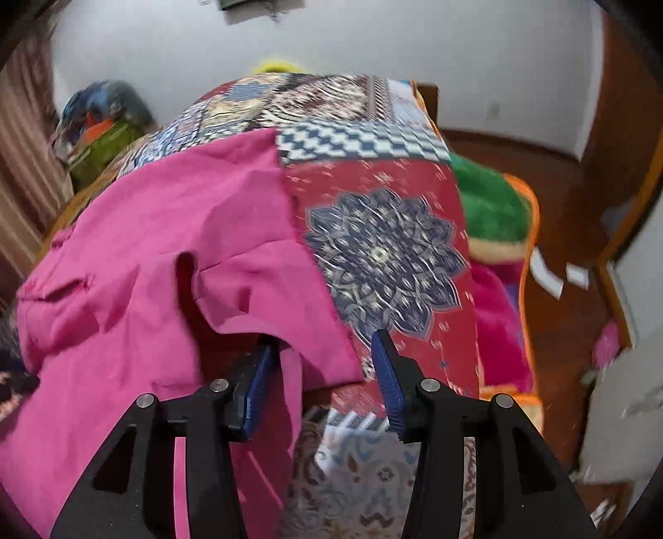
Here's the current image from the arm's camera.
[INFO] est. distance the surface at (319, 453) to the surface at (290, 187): 0.194 metres
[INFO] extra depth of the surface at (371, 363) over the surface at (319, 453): 0.027 metres
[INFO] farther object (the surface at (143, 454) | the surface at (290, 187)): the surface at (290, 187)
